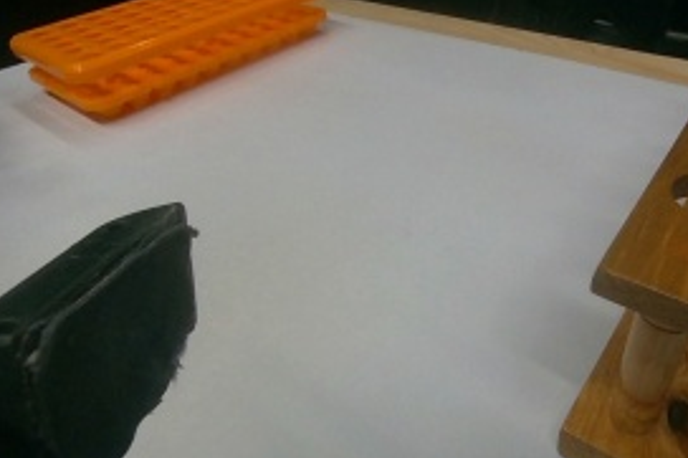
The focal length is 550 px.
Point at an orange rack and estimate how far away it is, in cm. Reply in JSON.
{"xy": [127, 54], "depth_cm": 39.9}
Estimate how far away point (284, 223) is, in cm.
29.3
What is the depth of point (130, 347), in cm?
6.9
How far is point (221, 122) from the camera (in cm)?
39.6
